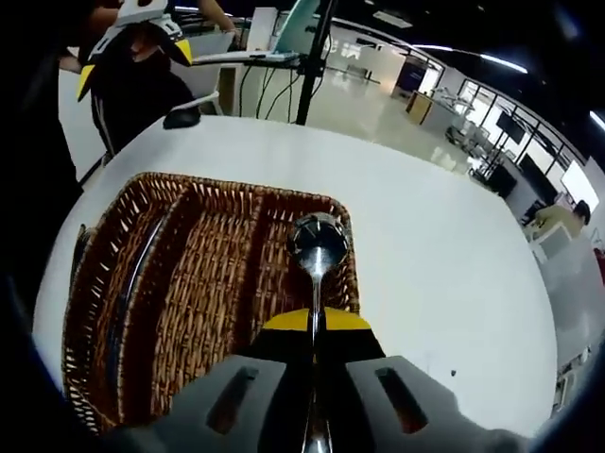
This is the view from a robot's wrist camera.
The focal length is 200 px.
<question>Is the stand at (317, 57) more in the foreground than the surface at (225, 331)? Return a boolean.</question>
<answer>False</answer>
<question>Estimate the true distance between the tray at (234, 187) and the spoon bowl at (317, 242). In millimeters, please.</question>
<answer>108 millimeters</answer>
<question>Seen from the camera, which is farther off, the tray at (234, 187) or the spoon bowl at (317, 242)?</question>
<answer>The tray sits farther back.</answer>
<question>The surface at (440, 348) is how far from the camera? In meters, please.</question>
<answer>The depth is 0.155 meters.</answer>
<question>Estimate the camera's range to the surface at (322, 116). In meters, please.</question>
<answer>The camera is 2.713 meters from the surface at (322, 116).</answer>
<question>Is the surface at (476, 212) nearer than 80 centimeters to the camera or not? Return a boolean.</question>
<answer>True</answer>
